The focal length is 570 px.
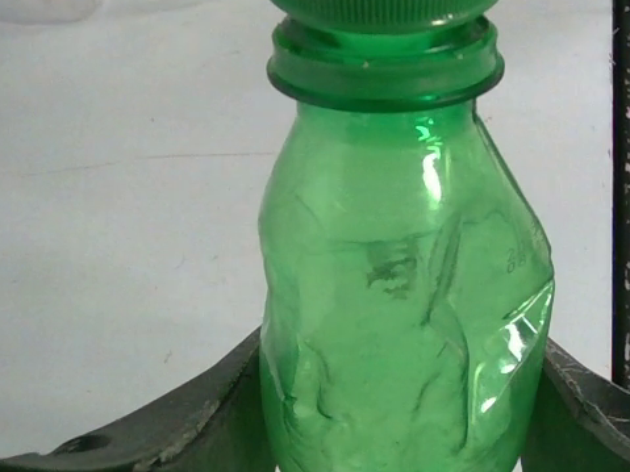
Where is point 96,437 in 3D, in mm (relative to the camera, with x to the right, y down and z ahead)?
(-30, 28, 83)

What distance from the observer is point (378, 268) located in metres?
0.08

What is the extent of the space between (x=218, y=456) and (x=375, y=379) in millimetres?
26

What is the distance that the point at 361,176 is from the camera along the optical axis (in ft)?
0.24

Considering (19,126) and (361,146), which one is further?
(19,126)

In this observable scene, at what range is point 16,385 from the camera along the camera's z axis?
348mm

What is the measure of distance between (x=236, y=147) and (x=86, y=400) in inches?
6.54

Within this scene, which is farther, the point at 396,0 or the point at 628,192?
the point at 628,192

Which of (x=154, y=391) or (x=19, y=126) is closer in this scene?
(x=154, y=391)

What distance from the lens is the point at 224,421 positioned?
3.51 inches

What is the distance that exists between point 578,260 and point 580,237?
0.044 feet

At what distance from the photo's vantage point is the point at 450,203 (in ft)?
0.25

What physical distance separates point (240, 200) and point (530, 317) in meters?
0.27

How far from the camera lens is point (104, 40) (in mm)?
394

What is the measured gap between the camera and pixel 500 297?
0.09 meters

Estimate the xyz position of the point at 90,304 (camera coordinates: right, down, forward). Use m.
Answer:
(-0.127, 0.040, 0.350)

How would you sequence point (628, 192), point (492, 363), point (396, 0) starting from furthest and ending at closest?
point (628, 192), point (492, 363), point (396, 0)

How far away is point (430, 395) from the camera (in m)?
0.08

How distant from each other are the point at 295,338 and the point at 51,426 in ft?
0.99

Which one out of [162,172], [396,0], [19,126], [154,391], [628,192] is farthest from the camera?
[19,126]

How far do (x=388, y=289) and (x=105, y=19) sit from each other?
0.38 metres

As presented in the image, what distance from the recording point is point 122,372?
33.5 centimetres

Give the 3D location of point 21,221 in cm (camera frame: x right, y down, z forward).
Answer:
(-17.3, -0.8, 37.4)
